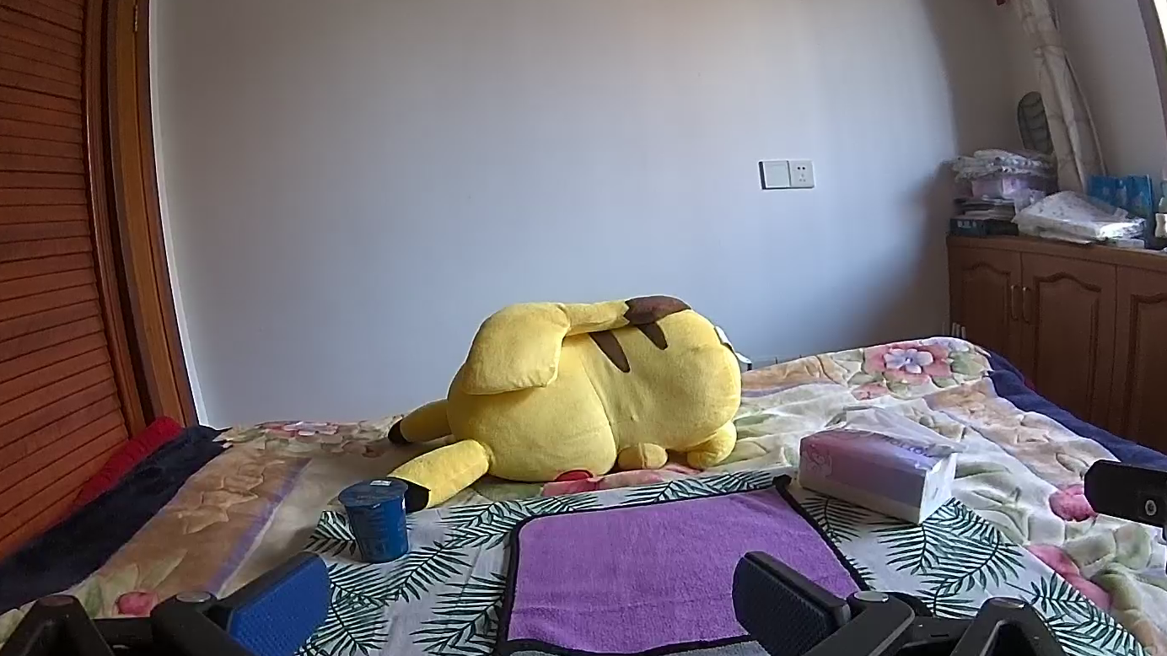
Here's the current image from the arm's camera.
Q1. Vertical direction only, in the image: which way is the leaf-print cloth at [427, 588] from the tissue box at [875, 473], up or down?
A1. down

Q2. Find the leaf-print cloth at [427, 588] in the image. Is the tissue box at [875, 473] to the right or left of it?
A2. right

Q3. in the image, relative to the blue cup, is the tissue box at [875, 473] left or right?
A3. right

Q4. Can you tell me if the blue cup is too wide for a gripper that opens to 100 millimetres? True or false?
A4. false

